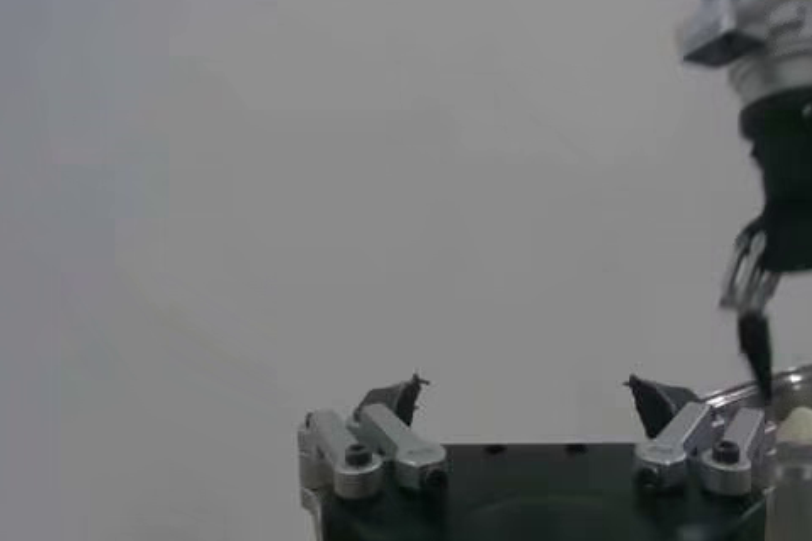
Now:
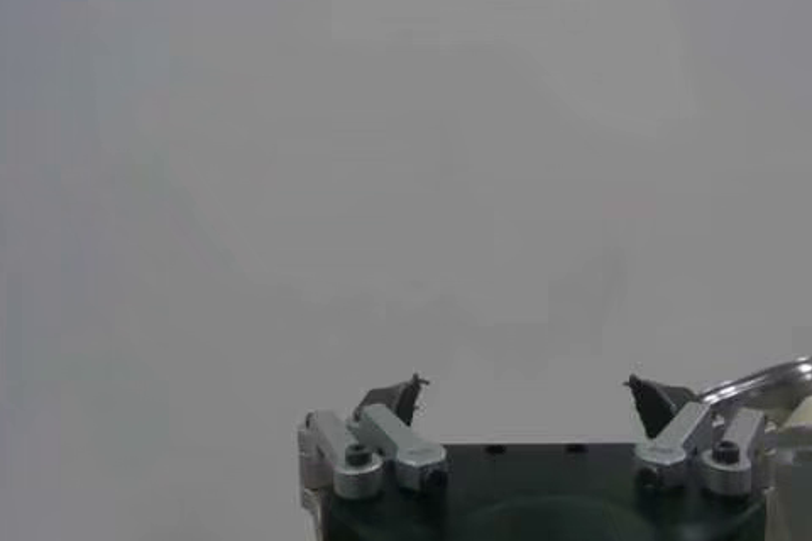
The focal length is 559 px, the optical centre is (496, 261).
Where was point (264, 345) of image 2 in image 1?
[247, 349]
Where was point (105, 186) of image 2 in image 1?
[87, 185]
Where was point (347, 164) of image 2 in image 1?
[335, 167]
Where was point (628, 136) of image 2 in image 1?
[619, 143]
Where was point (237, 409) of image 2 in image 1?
[218, 415]
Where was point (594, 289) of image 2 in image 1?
[583, 297]
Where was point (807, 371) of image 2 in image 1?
[796, 381]
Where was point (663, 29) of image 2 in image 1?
[656, 37]
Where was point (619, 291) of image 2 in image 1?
[609, 299]
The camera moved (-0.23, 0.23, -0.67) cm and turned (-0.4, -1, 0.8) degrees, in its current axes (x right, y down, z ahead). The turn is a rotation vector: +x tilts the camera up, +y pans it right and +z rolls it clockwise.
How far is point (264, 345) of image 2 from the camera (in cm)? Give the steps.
In image 1: (247, 349)
Lens distortion: small
Corrected for the turn = (247, 349) rotated by (0.4, 1, -0.8) degrees = (260, 348)
Shift in x = 260 - 264 = -4 px, too small to triangulate
Depth by eye ≈ 64.8 cm
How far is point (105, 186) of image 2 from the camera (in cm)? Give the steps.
In image 1: (87, 185)
Lens distortion: small
Corrected for the turn = (87, 185) rotated by (0.4, 1, -0.8) degrees = (100, 188)
Shift in x = 100 - 105 = -5 px, too small to triangulate
Depth by eye ≈ 64.1 cm
